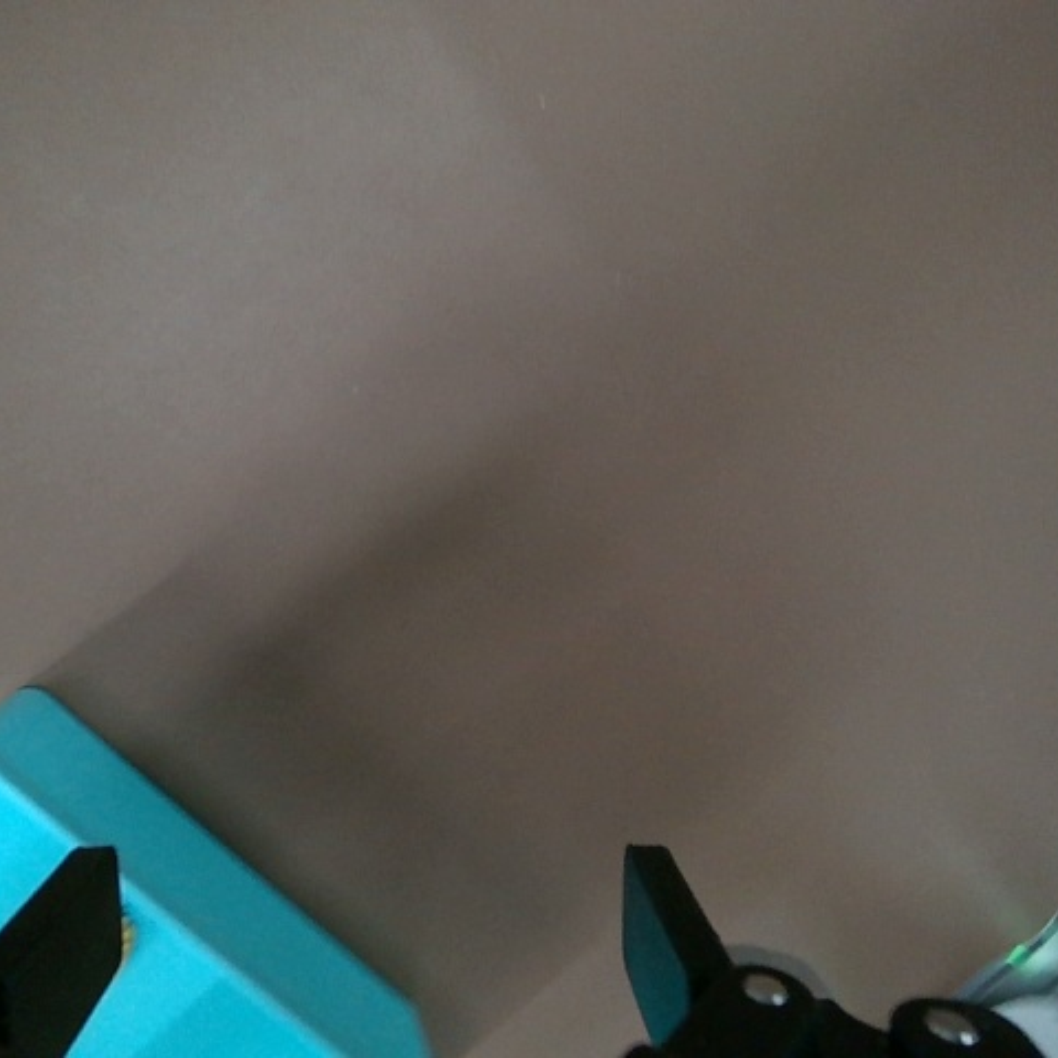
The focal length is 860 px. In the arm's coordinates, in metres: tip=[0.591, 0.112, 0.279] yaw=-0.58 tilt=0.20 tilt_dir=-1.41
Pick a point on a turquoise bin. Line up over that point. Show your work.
Turquoise bin: at (179, 990)
Going straight down, the gripper lands at: (333, 534)
Offset right in the picture ≈ -0.098 m
Offset up in the picture ≈ -0.255 m
Picture right, in the arm's axes = (cos(yaw), sin(yaw)) = (cos(-0.58), sin(-0.58)) = (0.836, -0.548)
Picture up, in the arm's axes = (-sin(yaw), cos(yaw)) = (0.548, 0.836)
Move = offset right × picture right + offset up × picture up = -0.098 × (0.836, -0.548) + (-0.255) × (0.548, 0.836) = (-0.222, -0.159) m
Target = tip + move = (0.591, 0.112) + (-0.222, -0.159) = (0.369, -0.047) m
Length of the move = √((-0.222)² + (-0.159)²) = 0.273 m
Already lined up (within 0.02 m)? 0.273 ≥ 0.02, so no
